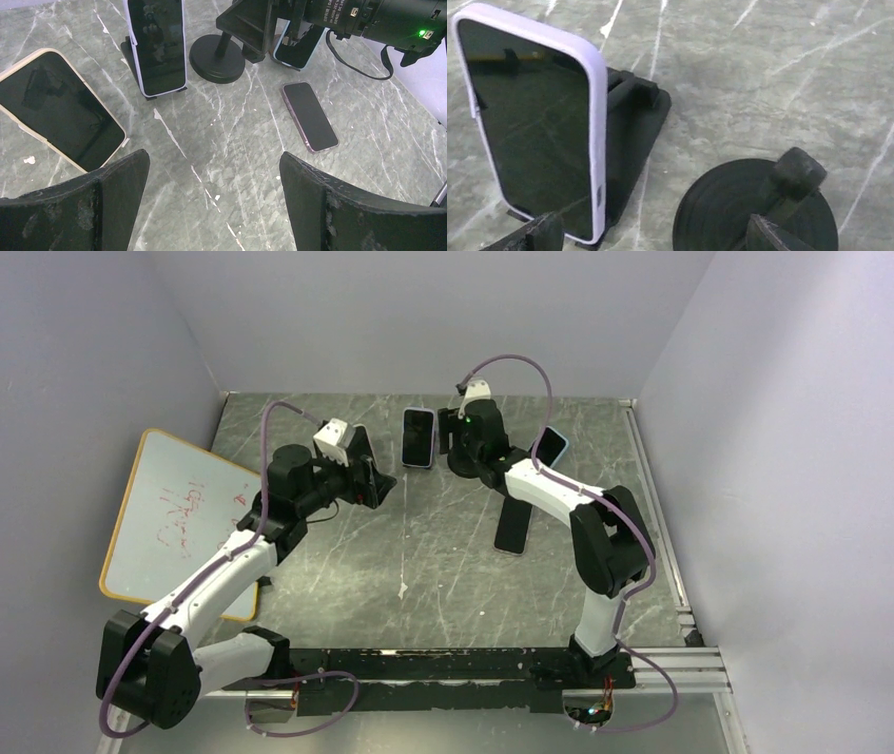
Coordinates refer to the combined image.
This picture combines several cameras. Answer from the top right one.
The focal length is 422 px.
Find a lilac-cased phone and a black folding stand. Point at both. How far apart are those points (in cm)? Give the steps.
Lilac-cased phone: at (533, 127), depth ≈ 21.6 cm
Black folding stand: at (635, 127), depth ≈ 32.2 cm
Offset in the image plane ≈ 4.5 cm
Depth offset = 32.2 - 21.6 = 10.6 cm
Distance = √(offset in the image plane² + depth offset²) = √(4.5² + 10.6²) = 11.5 cm
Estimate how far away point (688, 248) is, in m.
0.284
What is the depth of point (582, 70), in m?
0.176
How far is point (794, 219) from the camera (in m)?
0.282
